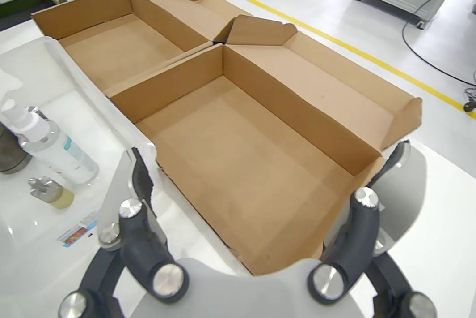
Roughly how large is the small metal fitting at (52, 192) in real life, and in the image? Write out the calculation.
True size ≈ 5.7 cm
Edge pixels: (29, 180), (71, 203)
Size in the image = √((71 − 29)² + (203 − 180)²) = 48 px
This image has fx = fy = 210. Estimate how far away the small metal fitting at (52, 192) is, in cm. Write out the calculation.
Depth = focal length × true size ÷ size in the image = 210 × 5.7 ÷ 48 = 24.9 cm
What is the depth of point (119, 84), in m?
0.31
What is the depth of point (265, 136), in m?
0.36
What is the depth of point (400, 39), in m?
2.00
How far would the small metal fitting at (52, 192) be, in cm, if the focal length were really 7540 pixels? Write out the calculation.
Depth = focal length × true size ÷ size in the image = 7540 × 5.7 ÷ 48 = 895.4 cm
